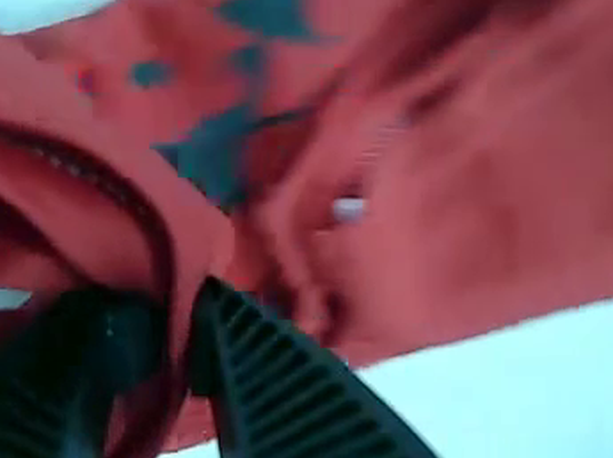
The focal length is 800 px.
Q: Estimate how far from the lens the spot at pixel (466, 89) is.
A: Depth: 20.7cm.
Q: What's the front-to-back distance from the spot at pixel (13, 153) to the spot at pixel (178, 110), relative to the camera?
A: Estimated 8.3cm.
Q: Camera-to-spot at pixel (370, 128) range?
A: Looks like 20.5cm.
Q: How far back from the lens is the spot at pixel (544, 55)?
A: Depth: 20.9cm.
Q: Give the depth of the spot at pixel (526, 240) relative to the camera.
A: It's about 22.1cm away.
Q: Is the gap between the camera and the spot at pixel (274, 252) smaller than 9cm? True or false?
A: false
